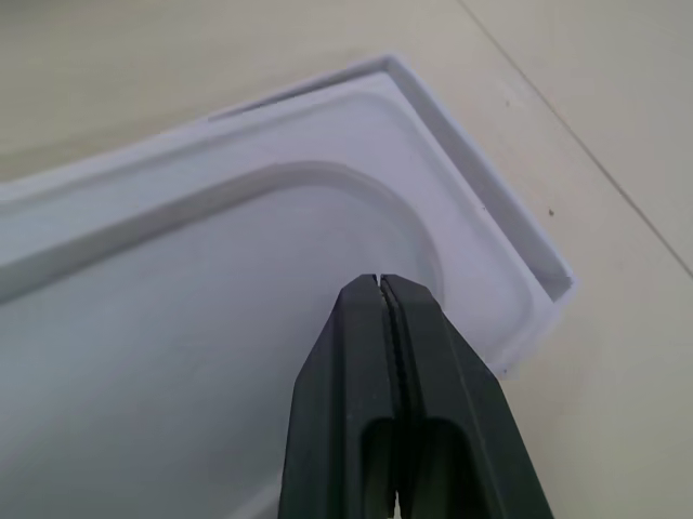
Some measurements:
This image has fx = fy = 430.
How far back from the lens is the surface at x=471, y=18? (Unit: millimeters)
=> 176 millimeters.
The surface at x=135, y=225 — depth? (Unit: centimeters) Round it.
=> 10 centimeters.
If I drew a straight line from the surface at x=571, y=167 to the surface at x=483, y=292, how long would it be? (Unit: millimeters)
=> 78 millimeters.
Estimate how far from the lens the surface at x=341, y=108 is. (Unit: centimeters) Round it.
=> 13 centimeters.
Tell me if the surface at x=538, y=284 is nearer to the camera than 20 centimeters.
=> Yes.
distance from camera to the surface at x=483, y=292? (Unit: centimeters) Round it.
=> 12 centimeters.
